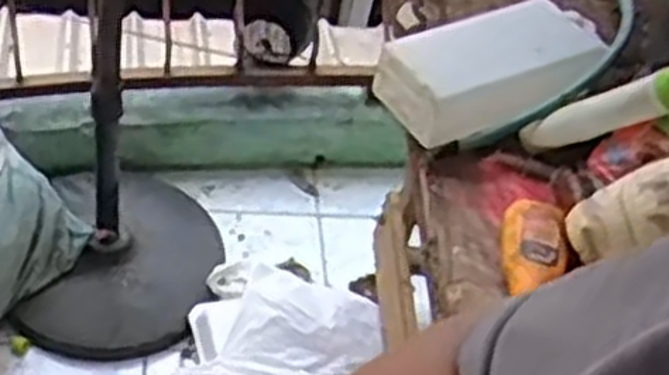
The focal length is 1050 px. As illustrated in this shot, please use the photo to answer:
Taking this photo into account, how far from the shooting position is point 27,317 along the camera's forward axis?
1.52m

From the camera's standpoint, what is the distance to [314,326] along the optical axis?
5.053 feet

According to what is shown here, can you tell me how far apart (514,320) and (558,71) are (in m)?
0.67

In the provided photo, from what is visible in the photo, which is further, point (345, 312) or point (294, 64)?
point (294, 64)

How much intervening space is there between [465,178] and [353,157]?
977 millimetres

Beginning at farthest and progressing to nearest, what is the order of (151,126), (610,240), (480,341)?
1. (151,126)
2. (610,240)
3. (480,341)

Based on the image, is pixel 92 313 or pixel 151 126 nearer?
pixel 92 313

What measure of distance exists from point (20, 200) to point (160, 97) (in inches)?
12.74

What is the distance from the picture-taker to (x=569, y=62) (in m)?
1.00

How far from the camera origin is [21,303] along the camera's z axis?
152.6cm

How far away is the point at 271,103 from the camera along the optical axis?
1839mm

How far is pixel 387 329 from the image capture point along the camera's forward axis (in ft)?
5.00

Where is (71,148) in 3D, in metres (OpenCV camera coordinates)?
(-0.441, -0.065, 1.717)

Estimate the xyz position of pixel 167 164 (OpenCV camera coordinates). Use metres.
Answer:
(-0.287, -0.040, 1.773)

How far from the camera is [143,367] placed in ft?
5.14

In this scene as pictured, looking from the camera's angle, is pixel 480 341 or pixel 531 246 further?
pixel 531 246

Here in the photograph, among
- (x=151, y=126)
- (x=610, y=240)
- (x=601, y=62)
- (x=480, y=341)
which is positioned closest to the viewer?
(x=480, y=341)

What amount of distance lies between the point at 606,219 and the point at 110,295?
0.93 m

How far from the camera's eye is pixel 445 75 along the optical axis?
3.067 feet

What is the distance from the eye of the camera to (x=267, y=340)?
59.78 inches

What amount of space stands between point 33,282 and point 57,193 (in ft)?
0.51

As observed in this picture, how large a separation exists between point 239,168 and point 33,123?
1.193 feet

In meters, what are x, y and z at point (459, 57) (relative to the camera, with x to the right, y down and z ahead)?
(0.108, -0.115, 0.950)
